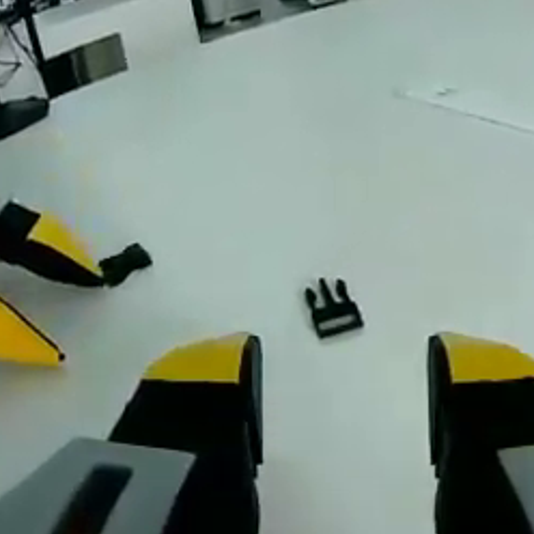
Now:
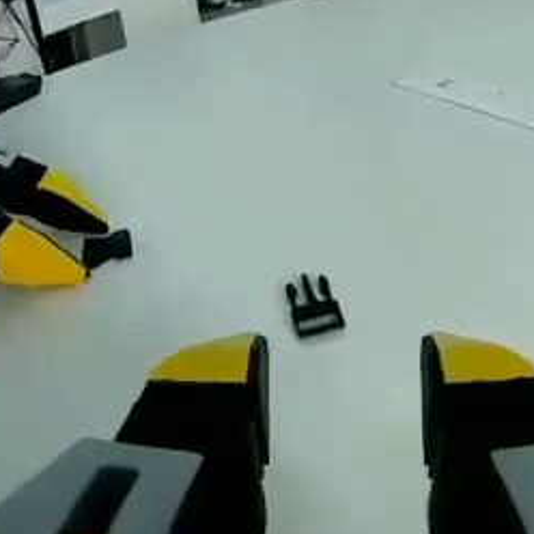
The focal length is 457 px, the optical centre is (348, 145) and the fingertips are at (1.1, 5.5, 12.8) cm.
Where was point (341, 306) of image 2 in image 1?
[359, 307]
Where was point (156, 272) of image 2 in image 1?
[166, 288]
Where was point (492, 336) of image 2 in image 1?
[499, 337]
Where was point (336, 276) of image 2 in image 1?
[350, 280]
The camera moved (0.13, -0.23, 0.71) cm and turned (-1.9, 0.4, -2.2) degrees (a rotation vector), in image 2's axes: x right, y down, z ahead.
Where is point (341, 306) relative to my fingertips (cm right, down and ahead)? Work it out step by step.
Same point in image 1: (359, 307)
Lens distortion: too large to triangulate
Depth by eye ≈ 18.5 cm
Right of the camera ≈ -0.3 cm
Down from the camera ≈ 6.8 cm
Offset = (right, down, depth) - fingertips = (-0.3, 6.8, 18.5) - (1.1, 5.5, 12.8) = (-1.4, 1.3, 5.7) cm
Would closing now pinch that exact spot? no
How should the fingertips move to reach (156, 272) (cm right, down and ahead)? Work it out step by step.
Same point in image 1: (166, 288)
Lens distortion: too large to triangulate
Depth by eye ≈ 20.9 cm
Right of the camera ≈ -9.7 cm
Down from the camera ≈ 6.4 cm
Offset = (right, down, depth) - fingertips = (-9.7, 6.4, 20.9) - (1.1, 5.5, 12.8) = (-10.8, 0.9, 8.1) cm
Would closing now pinch that exact spot? no
